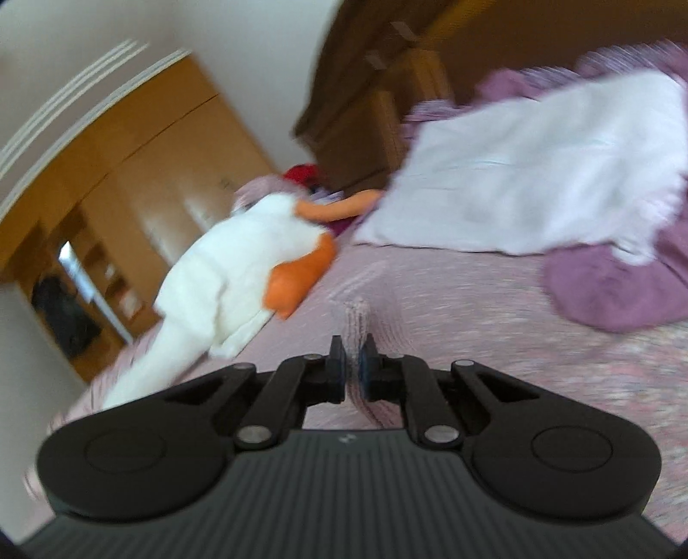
Input: From where the camera stands, is the spot at [415, 470] or the spot at [102, 163] closer? Reply in plain English.
Output: Closer: the spot at [415, 470]
Input: is the spot at [129, 301] further away than 200 cm from cam
True or false?
Output: true
Input: Check: the spot at [384, 166] nearer than 40 cm to camera? True or false?
Output: false
